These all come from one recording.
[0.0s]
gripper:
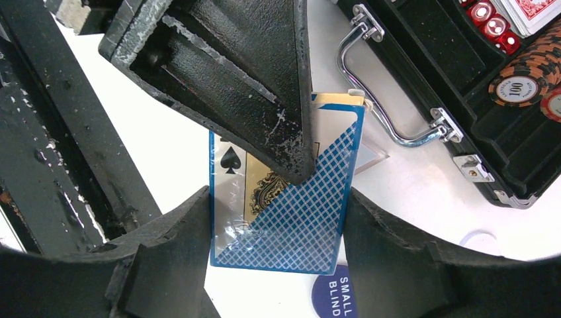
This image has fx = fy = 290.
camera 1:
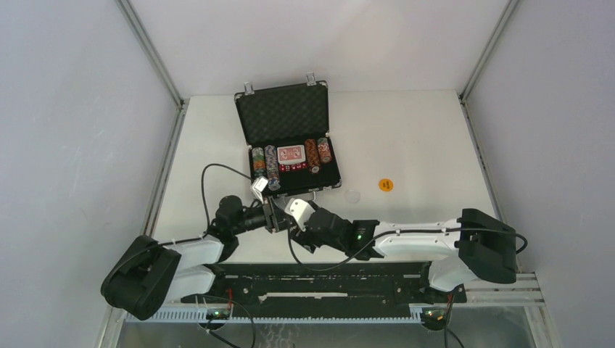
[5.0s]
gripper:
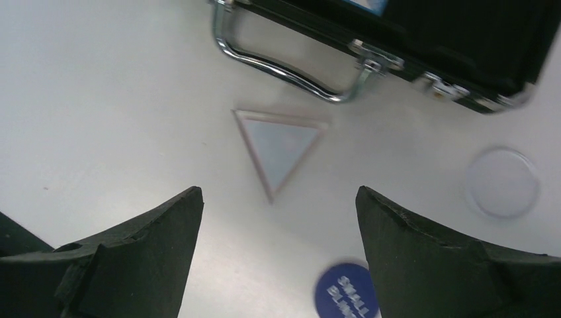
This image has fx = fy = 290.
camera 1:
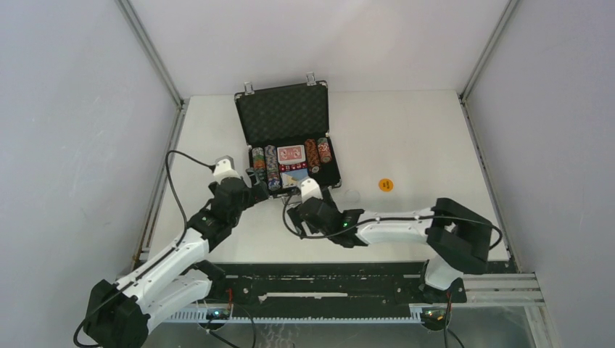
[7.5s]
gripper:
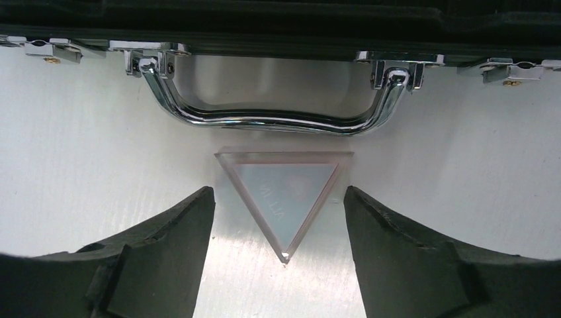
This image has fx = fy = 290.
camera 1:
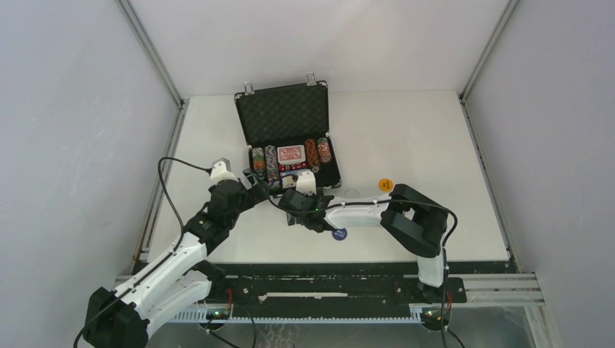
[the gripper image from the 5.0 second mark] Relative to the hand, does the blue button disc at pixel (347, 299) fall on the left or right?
right
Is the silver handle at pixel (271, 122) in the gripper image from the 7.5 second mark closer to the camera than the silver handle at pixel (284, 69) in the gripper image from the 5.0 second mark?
yes
